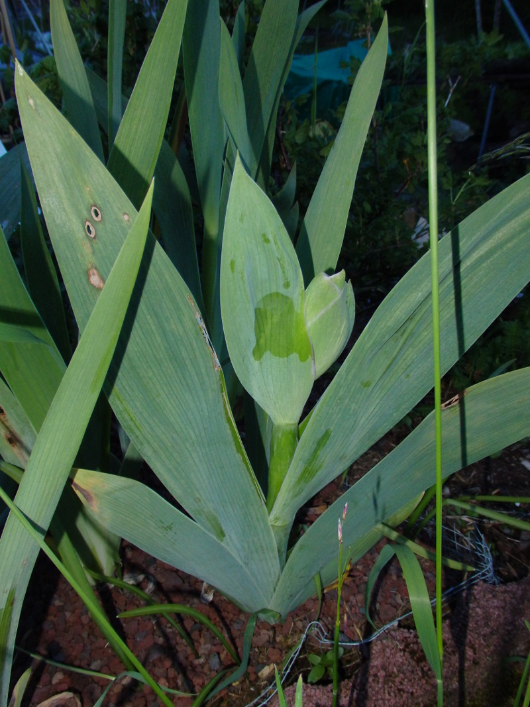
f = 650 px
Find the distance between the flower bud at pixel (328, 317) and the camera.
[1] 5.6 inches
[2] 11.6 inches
[2]
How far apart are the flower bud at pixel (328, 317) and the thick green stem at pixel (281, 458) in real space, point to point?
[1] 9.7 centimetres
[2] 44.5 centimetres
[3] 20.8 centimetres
[1]
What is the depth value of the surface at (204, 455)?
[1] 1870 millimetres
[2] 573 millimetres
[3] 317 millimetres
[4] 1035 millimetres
[3]
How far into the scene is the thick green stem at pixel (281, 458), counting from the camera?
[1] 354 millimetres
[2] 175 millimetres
[1]
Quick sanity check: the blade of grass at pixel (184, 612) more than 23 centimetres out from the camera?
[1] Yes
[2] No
[1]
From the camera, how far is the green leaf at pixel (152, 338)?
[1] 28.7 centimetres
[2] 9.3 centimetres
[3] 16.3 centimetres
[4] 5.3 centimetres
[1]
